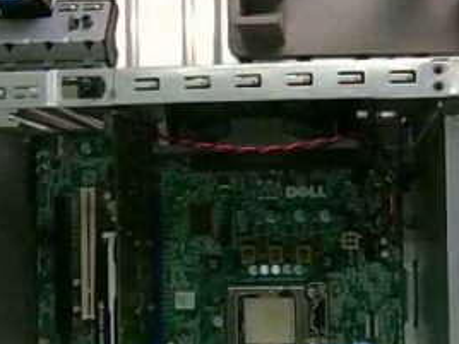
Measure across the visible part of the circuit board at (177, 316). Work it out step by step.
Real size ≈ 24.1 cm
Edges: (40, 318), (405, 314)
Apparent size = √((405 − 40)² + (318 − 314)²) = 365 px
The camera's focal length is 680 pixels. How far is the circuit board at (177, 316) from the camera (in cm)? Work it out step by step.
Distance from the camera = focal length × real size / apparent size = 680 × 24.1 / 365 = 44.9 cm
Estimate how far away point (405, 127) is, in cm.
43.2
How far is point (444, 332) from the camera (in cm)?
31.6
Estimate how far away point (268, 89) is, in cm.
28.9
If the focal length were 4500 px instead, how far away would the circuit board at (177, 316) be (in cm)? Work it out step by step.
Distance from the camera = focal length × real size / apparent size = 4500 × 24.1 / 365 = 297.1 cm
